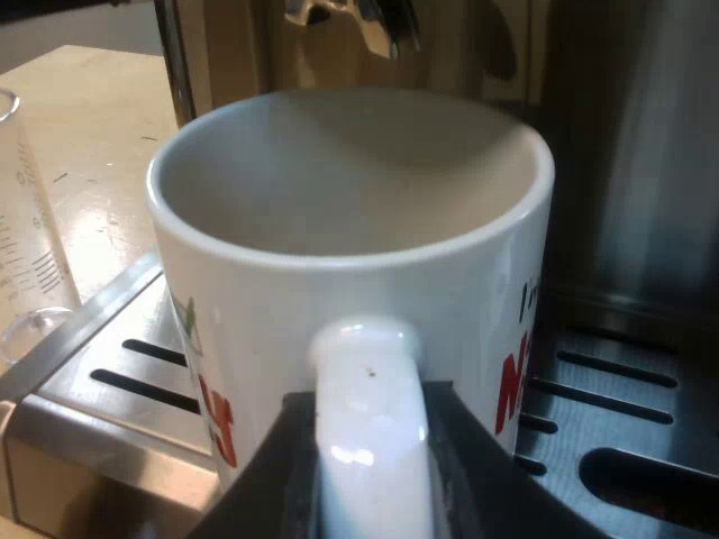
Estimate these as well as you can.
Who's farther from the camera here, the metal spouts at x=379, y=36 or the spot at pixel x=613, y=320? spot at pixel x=613, y=320
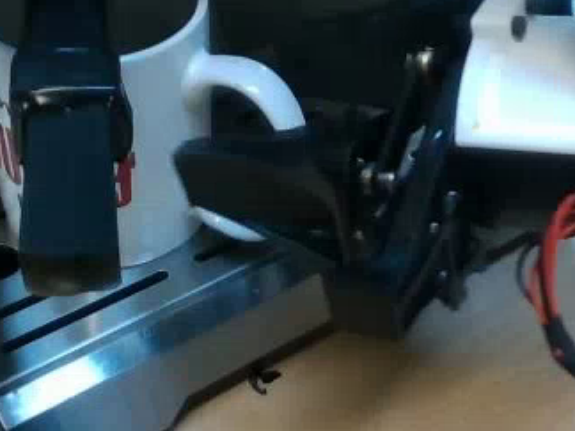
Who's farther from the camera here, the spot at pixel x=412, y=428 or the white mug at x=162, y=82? spot at pixel x=412, y=428
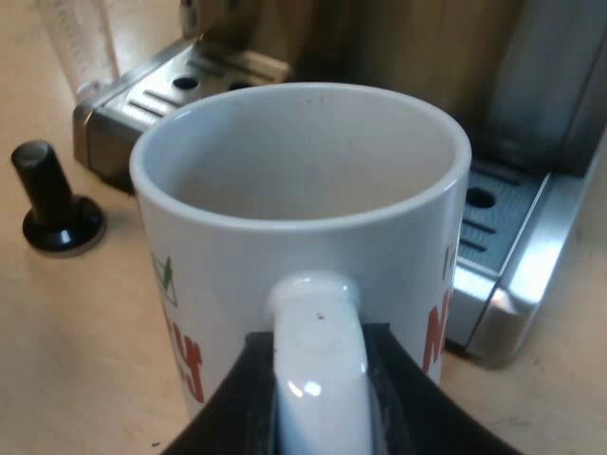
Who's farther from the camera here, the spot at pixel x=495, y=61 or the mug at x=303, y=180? spot at pixel x=495, y=61
